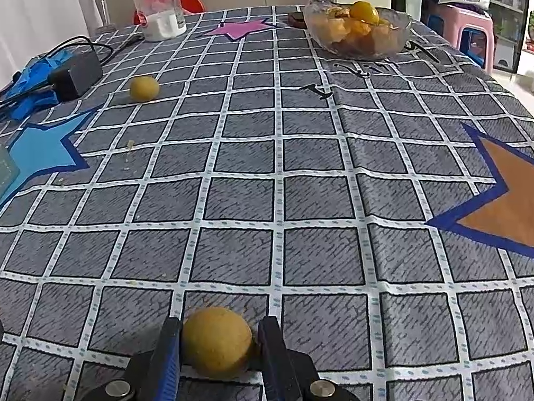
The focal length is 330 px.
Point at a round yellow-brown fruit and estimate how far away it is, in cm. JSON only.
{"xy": [217, 341], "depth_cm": 10.5}
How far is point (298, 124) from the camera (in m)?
0.22
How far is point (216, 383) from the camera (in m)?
0.12
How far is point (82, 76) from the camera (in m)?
0.33
